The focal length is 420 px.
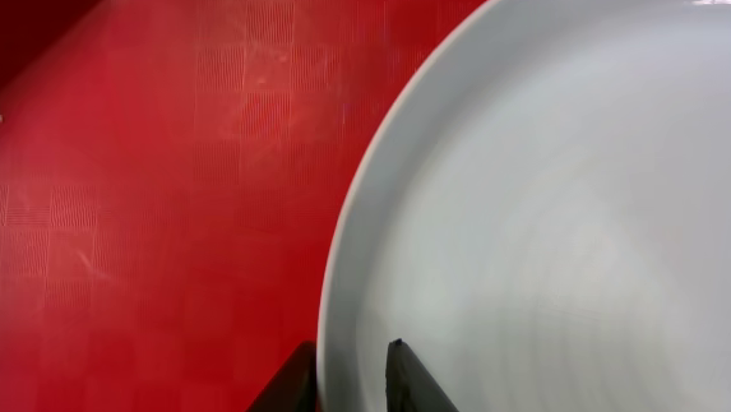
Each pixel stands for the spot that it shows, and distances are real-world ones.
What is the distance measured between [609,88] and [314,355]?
0.092 meters

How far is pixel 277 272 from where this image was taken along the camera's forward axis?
104 mm

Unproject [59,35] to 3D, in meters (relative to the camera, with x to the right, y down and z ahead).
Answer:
(-0.082, -0.046, 0.108)

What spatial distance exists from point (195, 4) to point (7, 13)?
48mm

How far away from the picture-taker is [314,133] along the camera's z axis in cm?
10.7

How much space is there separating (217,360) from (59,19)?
10.0 cm

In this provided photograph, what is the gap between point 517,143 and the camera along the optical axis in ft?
0.325

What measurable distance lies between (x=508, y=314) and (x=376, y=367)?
0.109 ft

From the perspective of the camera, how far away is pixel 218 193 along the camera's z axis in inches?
4.17

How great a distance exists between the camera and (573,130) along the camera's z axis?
10.0 cm

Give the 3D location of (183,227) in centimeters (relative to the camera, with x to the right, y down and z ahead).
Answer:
(-4.7, 0.6, 10.5)

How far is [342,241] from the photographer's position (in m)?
0.092

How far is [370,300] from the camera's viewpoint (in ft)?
0.313

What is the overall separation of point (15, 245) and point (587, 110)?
14.9 centimetres

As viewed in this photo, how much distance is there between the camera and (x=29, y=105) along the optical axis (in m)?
0.107

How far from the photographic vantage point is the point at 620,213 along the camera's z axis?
99 mm

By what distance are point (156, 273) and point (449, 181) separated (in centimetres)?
7.7

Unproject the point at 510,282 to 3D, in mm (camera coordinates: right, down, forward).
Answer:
(34, 18, 98)
